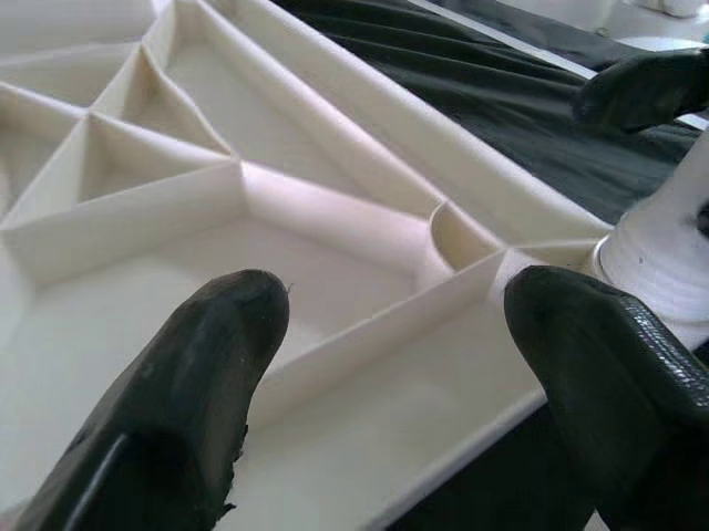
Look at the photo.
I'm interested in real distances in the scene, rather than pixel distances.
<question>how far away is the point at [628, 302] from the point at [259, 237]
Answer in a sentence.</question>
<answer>The vector from the point at [259, 237] to the point at [628, 302] has a length of 19.4 cm.</answer>
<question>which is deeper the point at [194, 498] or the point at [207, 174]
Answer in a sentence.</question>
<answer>Between the point at [194, 498] and the point at [207, 174], the more distant from the lens is the point at [207, 174].</answer>
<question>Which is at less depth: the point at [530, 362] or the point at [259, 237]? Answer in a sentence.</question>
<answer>Between the point at [530, 362] and the point at [259, 237], the one that comes first in depth is the point at [530, 362].</answer>
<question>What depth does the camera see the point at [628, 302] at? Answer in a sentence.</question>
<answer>The range from the camera to the point at [628, 302] is 7.1 cm.</answer>
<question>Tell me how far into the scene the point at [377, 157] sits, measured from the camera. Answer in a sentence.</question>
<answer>The photo places the point at [377, 157] at a depth of 26.4 cm.</answer>
